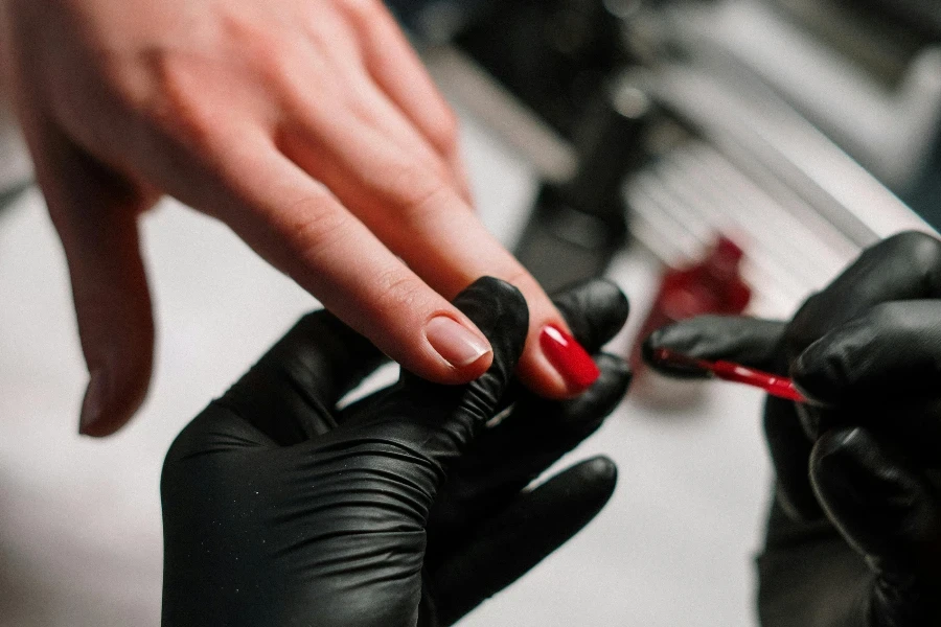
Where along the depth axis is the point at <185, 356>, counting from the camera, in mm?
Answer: approx. 313 mm
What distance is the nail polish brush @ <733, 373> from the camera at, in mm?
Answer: approx. 233 mm
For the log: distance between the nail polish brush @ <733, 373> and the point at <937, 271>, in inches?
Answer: approx. 2.0 in
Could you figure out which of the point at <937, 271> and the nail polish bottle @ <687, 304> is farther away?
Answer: the nail polish bottle @ <687, 304>
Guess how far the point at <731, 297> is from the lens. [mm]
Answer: approx. 309 mm
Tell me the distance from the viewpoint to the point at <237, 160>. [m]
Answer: approx. 0.239 m
